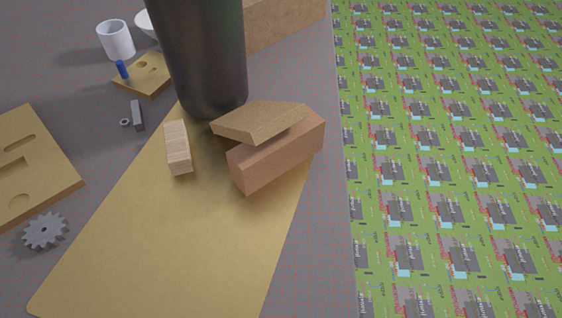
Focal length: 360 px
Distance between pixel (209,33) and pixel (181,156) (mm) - 151 millimeters
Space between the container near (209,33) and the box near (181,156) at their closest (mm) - 31 millimeters
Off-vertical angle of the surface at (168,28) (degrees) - 2°
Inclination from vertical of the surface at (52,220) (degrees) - 90°
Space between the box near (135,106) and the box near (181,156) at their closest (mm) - 36 millimeters
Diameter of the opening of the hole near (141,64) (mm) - 19 millimeters
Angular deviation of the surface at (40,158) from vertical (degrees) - 90°
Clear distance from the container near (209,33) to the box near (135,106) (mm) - 56 millimeters
